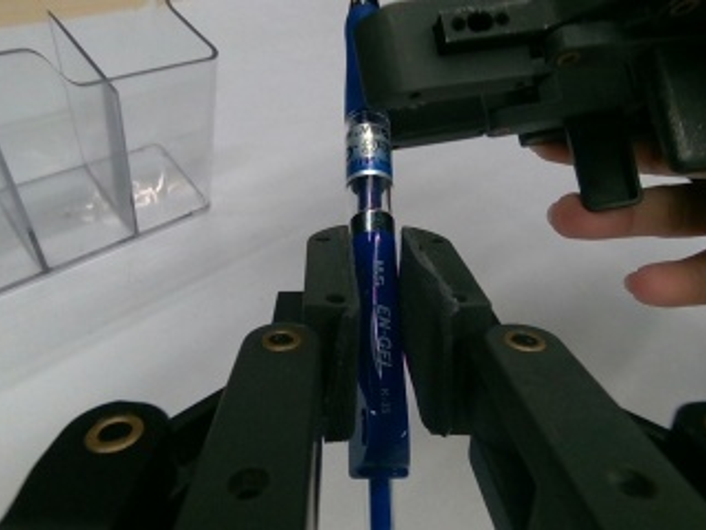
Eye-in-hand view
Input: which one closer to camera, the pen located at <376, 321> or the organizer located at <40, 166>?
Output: the pen
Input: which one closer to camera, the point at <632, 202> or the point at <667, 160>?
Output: the point at <667, 160>
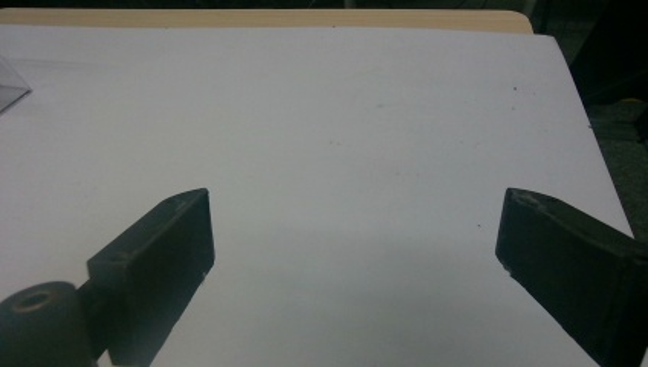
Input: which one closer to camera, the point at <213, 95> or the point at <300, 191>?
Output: the point at <300, 191>
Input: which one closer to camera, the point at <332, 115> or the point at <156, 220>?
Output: the point at <156, 220>
